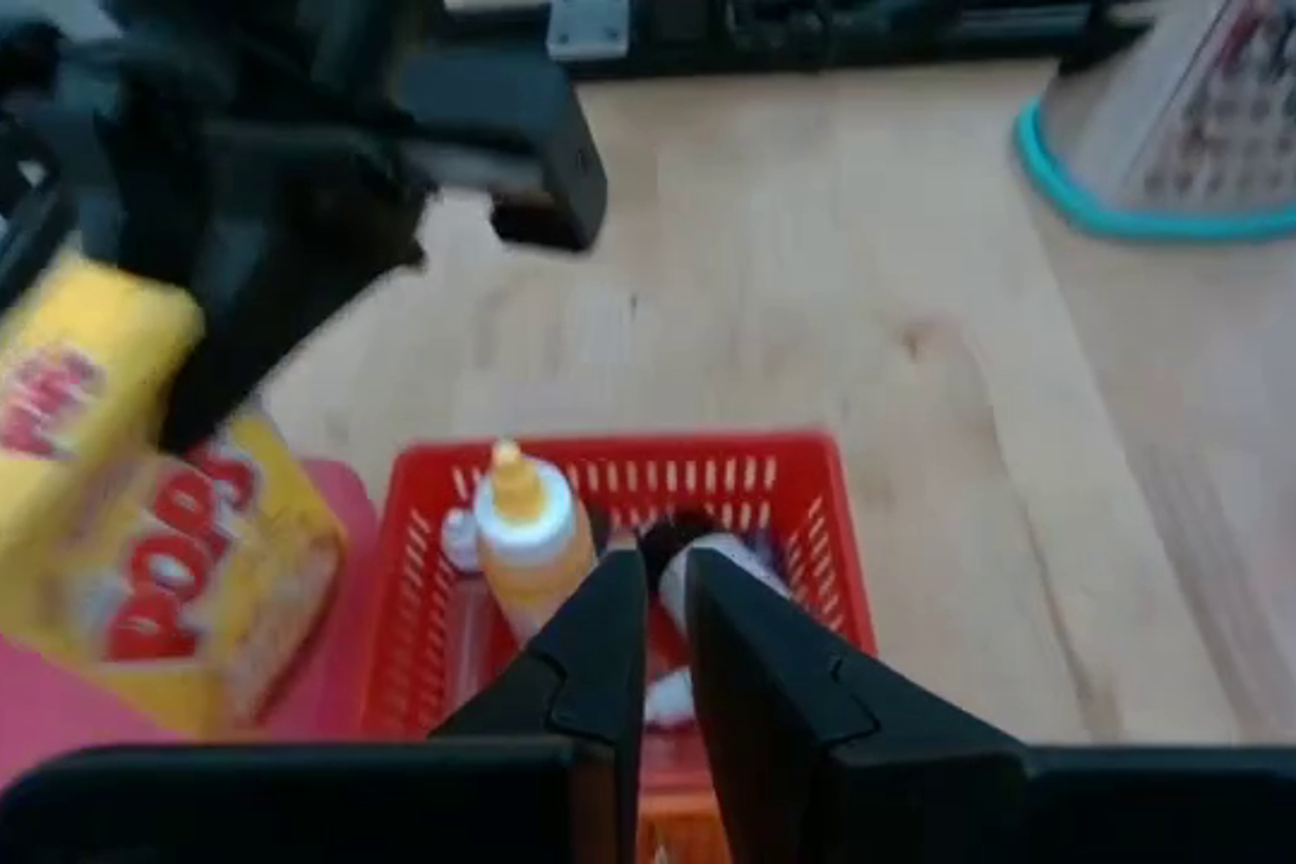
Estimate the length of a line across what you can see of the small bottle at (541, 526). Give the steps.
Real size ≈ 3.1 cm
Opposite edges: (480, 557), (581, 507)
Size in the image = √((581 − 480)² + (557 − 507)²) = 113 px
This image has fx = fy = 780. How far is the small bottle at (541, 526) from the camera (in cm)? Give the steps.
Distance = focal length × real size ÷ size in the image = 780 × 3.1 ÷ 113 = 21.4 cm
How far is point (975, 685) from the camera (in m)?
0.263
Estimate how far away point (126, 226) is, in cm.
17.5
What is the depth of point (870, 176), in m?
0.414
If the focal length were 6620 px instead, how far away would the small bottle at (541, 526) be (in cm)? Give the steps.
Distance = focal length × real size ÷ size in the image = 6620 × 3.1 ÷ 113 = 181.6 cm
